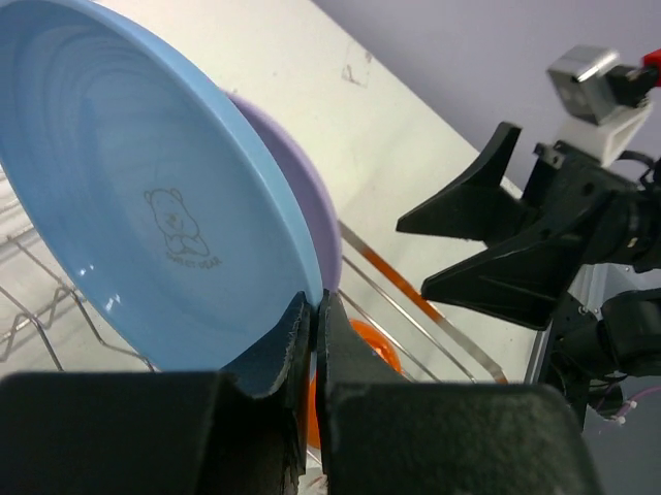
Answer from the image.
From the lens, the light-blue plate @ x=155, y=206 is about 17.6 centimeters away.
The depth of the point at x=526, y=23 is 58.9 centimeters.
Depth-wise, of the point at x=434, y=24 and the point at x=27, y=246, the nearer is the point at x=27, y=246.
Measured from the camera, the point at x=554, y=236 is 23.0 centimeters away.
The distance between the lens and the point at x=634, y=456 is 53.0 centimeters.
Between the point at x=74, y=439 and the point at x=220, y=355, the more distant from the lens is the point at x=220, y=355.
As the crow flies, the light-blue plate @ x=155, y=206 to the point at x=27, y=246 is 22.8 centimeters.
